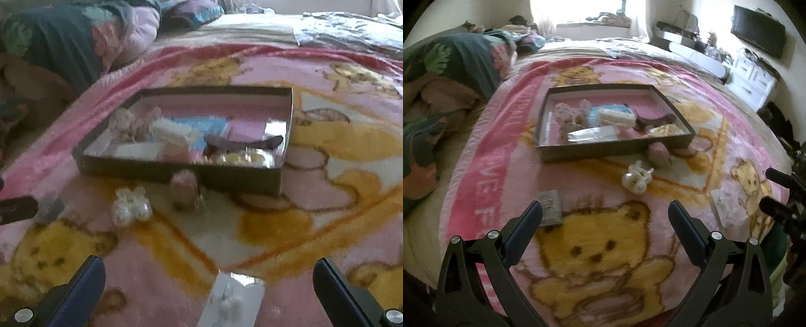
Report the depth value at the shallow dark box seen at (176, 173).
31.1 cm

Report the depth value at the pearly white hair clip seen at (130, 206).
27.1 cm

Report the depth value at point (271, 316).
17.6 cm

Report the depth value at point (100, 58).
64.5 cm

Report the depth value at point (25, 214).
16.8 cm

